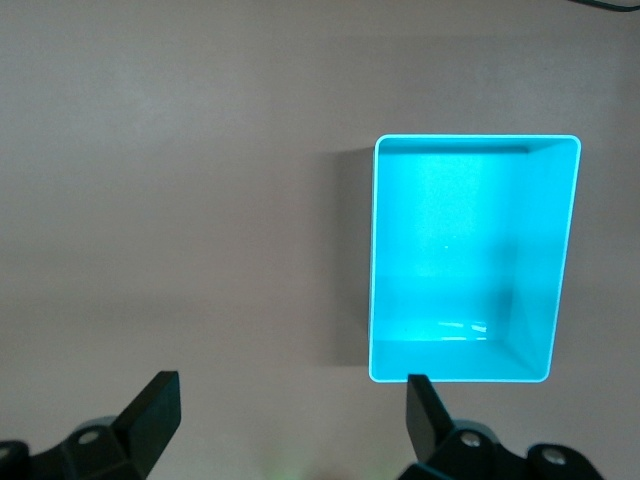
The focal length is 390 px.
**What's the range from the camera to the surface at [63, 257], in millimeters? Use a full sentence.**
The surface at [63, 257] sits 587 mm from the camera.

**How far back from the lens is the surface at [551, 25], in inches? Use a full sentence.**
The surface at [551, 25] appears at a camera distance of 20.2 in.

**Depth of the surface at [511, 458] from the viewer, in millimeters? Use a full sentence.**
In camera coordinates, the surface at [511, 458] has a depth of 105 mm.

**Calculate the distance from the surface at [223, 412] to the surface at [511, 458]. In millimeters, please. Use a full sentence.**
The straight-line distance between the surface at [223, 412] and the surface at [511, 458] is 614 mm.

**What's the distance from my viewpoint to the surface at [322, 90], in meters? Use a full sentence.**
Looking through the camera, the surface at [322, 90] is about 0.534 m away.

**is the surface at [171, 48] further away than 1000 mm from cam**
No

